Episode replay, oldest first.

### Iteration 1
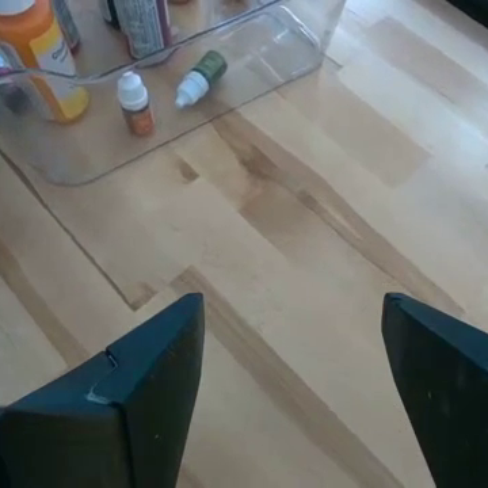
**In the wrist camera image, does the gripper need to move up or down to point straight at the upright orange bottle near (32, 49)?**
Up.


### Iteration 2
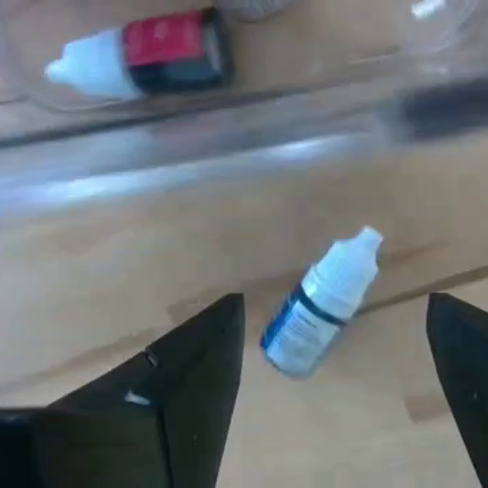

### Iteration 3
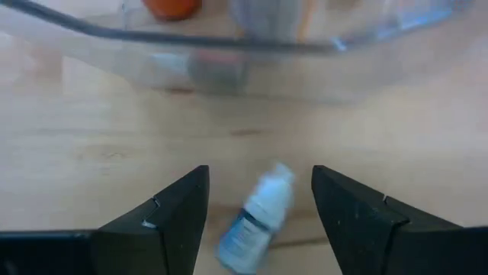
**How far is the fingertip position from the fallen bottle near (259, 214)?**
17mm.


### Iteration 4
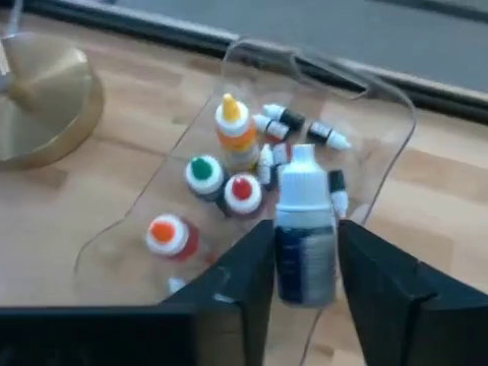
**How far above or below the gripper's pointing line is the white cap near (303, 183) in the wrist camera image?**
Up by 22mm.

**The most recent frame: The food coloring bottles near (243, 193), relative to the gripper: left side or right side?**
Left.

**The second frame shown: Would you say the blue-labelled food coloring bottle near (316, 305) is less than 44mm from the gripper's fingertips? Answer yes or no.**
Yes.

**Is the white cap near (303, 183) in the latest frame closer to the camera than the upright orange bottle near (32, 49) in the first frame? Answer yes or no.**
Yes.

